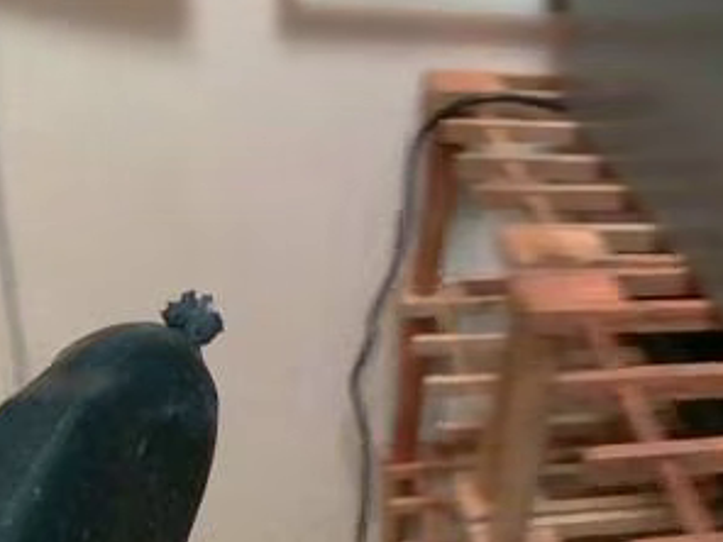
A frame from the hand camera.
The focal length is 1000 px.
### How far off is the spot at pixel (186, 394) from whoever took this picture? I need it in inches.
The camera is 3.6 inches from the spot at pixel (186, 394).

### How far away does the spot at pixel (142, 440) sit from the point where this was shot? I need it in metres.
0.081 metres from the camera.

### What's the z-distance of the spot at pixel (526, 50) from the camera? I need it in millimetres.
691 millimetres.

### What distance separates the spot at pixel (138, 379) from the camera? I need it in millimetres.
It's 84 millimetres away.

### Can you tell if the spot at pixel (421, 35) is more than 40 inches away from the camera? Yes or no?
No.

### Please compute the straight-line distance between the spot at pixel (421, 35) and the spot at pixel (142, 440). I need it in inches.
Around 24.6 inches, point to point.

